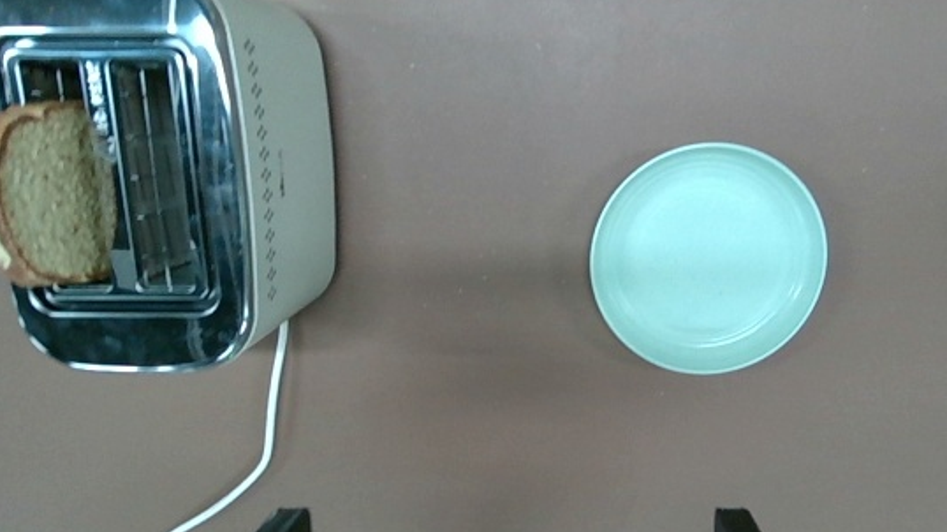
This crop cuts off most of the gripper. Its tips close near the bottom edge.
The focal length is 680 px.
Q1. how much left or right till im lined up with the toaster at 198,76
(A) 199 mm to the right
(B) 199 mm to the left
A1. (B)

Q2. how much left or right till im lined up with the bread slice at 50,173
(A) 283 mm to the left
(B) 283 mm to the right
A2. (A)

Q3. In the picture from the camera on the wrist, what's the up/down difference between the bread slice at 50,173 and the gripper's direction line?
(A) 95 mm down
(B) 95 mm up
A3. (B)

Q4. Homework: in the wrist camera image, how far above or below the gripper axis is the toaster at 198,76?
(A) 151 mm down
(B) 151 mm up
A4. (B)

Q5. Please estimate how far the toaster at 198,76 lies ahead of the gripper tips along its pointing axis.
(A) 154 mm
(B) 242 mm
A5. (B)

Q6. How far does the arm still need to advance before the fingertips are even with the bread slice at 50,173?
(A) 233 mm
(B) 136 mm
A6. (A)

